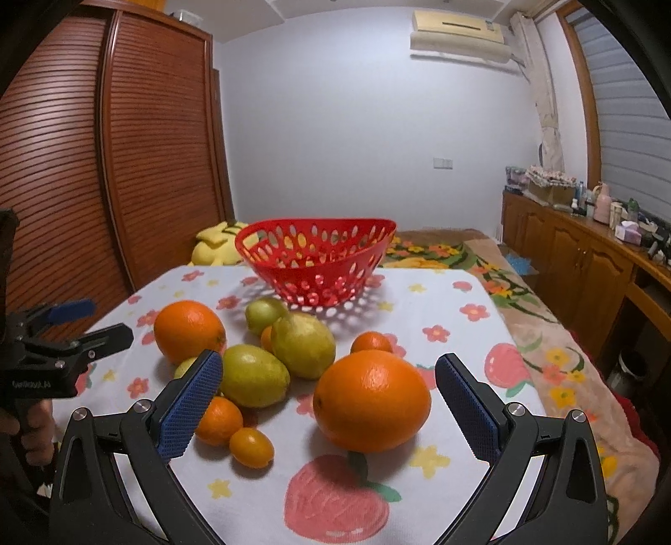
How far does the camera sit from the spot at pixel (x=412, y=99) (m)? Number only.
1.68
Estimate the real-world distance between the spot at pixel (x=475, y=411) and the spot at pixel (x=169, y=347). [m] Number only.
0.27
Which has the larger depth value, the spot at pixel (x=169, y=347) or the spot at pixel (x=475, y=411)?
spot at pixel (x=169, y=347)
